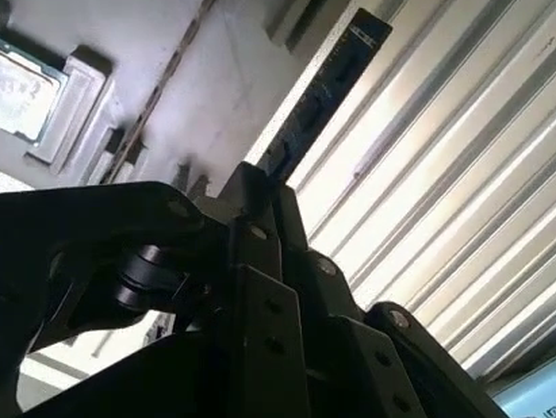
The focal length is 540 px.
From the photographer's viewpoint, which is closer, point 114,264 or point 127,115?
point 114,264

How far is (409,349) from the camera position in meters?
0.11

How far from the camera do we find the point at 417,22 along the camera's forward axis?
0.24 meters

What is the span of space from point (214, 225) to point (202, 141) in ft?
0.44

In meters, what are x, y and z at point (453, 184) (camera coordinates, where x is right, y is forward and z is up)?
(0.089, 0.280, 0.012)

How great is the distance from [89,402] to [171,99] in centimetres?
18.8

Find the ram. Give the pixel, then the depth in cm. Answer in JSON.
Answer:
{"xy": [328, 84], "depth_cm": 14.2}

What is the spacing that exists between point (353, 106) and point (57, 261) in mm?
194

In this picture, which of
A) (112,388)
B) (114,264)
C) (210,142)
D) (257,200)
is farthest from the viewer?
(210,142)

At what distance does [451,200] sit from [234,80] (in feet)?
0.43

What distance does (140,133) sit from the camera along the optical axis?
243 millimetres

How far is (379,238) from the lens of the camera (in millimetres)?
292

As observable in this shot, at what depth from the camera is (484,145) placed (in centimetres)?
27.1

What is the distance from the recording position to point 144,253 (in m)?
0.10

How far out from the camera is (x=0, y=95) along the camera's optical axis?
0.722 ft

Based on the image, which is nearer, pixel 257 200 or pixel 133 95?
pixel 257 200

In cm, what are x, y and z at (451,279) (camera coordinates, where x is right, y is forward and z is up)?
(9.7, 30.9, -4.0)

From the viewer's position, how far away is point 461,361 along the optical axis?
1.118 ft
